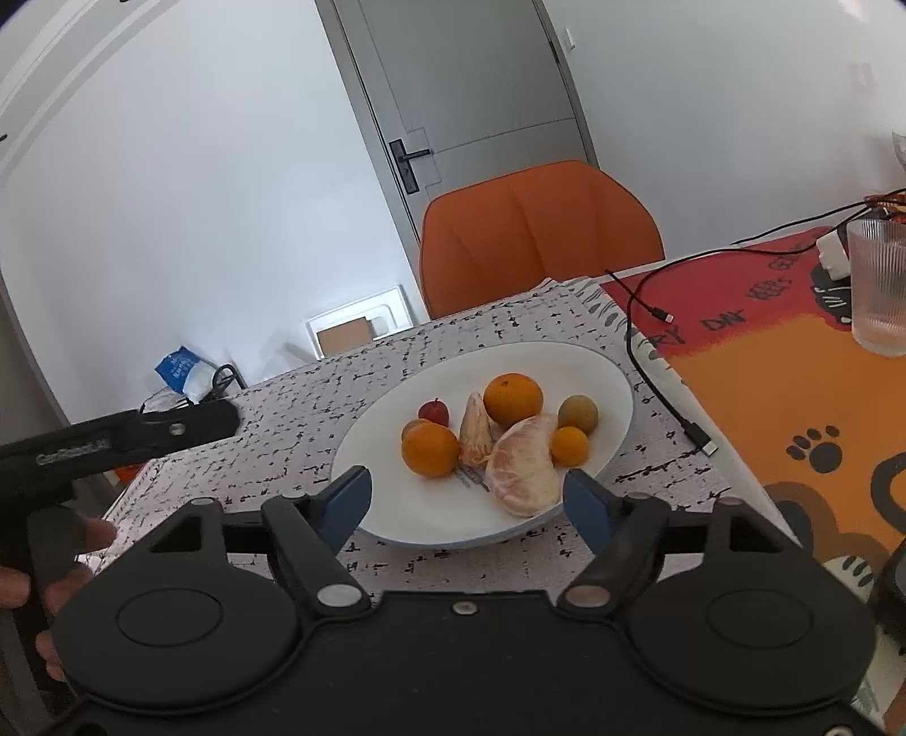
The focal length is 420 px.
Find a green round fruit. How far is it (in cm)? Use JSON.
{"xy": [578, 414], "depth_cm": 26.4}
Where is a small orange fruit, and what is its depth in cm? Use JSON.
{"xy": [569, 446], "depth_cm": 24.8}
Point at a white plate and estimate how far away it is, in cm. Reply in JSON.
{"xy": [615, 385], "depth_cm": 26.3}
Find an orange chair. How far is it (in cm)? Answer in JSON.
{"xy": [538, 232], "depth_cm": 81.2}
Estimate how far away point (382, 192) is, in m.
1.604
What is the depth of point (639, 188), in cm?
130.3
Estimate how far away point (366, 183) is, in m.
1.588
